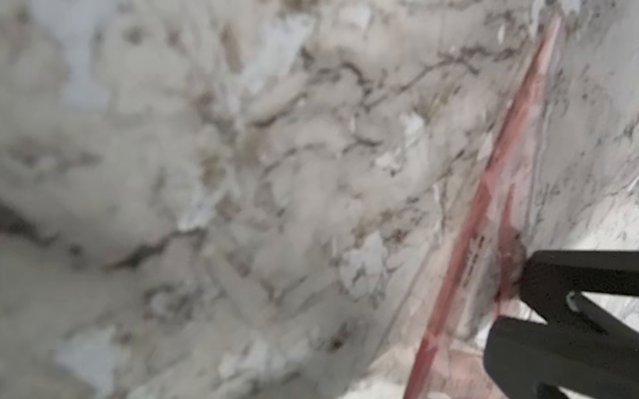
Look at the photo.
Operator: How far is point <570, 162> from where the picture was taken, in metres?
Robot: 0.152 metres.
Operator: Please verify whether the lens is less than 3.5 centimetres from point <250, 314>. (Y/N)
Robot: N.
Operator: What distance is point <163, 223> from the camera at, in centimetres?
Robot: 6.8 centimetres.
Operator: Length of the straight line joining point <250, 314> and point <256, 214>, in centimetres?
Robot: 1.5 centimetres.
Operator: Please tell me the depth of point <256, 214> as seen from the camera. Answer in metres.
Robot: 0.077 metres.
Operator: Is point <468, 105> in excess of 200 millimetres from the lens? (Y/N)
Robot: N.
